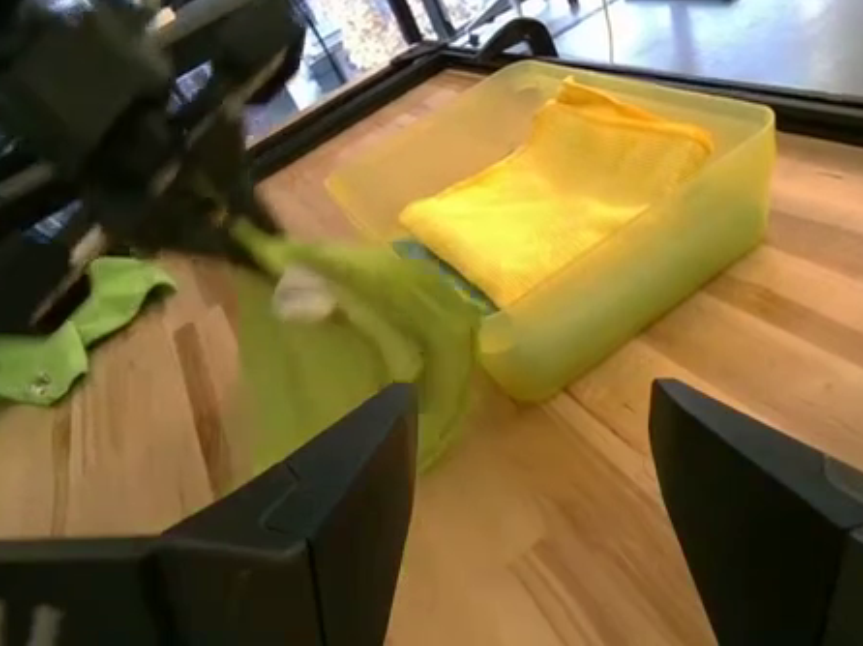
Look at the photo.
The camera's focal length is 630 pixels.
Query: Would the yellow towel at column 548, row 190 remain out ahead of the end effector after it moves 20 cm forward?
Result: Yes.
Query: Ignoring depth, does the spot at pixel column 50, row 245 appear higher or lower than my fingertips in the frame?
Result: Higher.
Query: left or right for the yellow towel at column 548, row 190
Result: right
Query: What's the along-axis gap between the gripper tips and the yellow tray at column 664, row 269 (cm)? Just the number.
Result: 18.9
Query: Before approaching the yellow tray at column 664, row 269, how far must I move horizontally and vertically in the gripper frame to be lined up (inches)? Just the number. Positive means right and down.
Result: (+3.0, +1.4)
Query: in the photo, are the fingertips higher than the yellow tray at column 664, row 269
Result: No.
